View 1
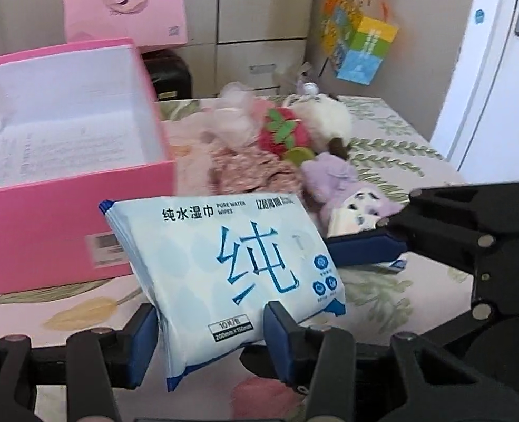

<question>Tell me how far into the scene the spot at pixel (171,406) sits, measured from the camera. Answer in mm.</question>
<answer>236</answer>
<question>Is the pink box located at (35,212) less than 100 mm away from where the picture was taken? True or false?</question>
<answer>False</answer>
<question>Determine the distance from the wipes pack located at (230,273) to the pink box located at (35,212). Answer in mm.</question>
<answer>149</answer>
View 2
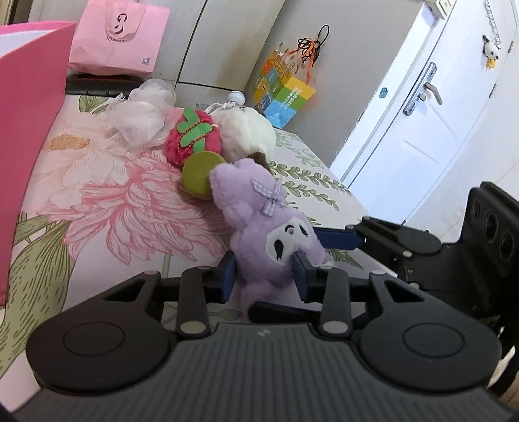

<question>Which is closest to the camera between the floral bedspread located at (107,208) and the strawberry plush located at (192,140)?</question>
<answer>floral bedspread</answer>
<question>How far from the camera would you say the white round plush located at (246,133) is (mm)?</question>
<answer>219</answer>
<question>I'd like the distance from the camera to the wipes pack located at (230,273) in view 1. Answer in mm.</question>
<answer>172</answer>
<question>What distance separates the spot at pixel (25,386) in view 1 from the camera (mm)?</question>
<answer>71</answer>
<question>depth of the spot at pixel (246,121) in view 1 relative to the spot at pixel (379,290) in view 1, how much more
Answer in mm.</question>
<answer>120</answer>
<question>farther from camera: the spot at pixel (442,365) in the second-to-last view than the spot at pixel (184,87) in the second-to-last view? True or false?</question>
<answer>False</answer>
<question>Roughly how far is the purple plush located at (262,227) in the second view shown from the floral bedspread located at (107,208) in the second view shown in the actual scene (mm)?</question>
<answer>116</answer>
